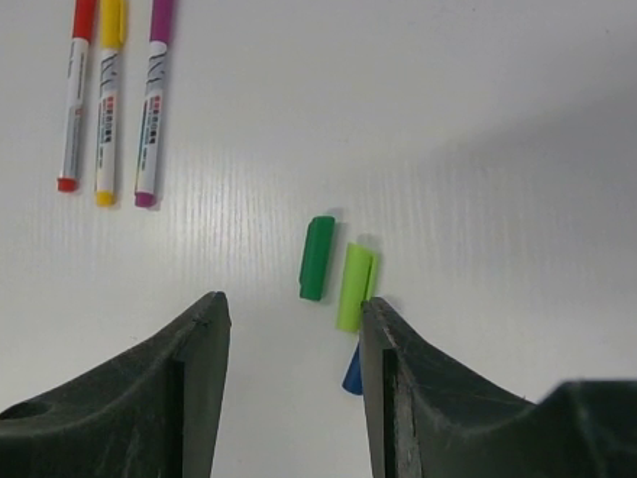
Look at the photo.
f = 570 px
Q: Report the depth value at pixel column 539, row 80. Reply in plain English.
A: Seen from the camera, pixel column 539, row 80 lies at a depth of 0.259 meters.
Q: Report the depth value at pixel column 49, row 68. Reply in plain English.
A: Seen from the camera, pixel column 49, row 68 lies at a depth of 0.379 meters.
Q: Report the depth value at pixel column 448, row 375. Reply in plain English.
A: Seen from the camera, pixel column 448, row 375 lies at a depth of 0.090 meters.
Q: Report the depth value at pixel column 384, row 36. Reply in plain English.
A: Seen from the camera, pixel column 384, row 36 lies at a depth of 0.291 meters.
